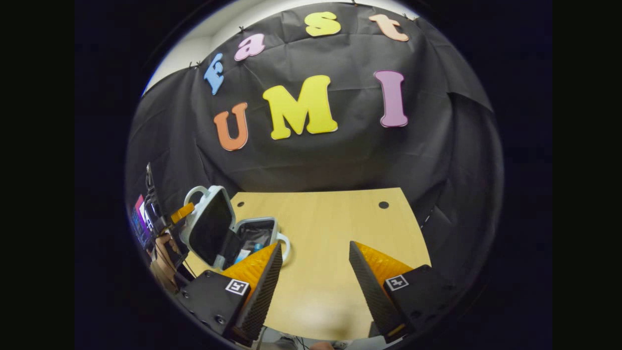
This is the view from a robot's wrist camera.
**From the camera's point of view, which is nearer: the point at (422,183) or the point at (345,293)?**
The point at (345,293)

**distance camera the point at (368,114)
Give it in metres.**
Approximately 0.71 m

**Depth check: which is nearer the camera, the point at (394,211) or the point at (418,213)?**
The point at (394,211)

